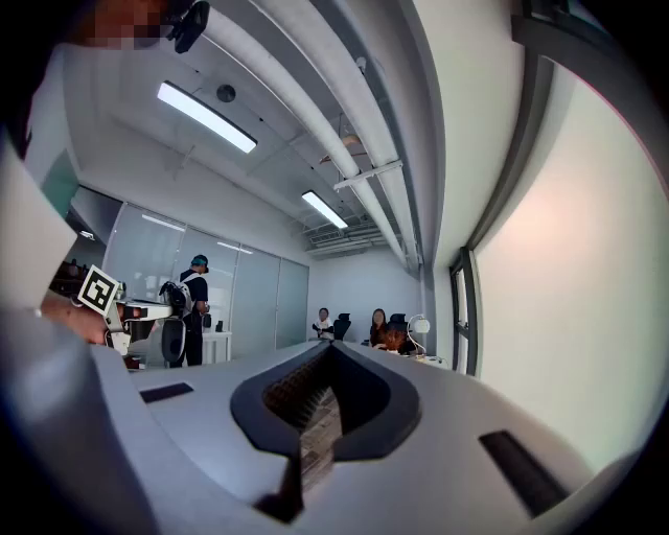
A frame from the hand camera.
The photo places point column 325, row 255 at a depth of 15.1ft.
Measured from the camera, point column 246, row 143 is 4.3ft away.
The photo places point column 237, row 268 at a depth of 9.3ft.
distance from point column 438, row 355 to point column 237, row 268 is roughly 12.5ft
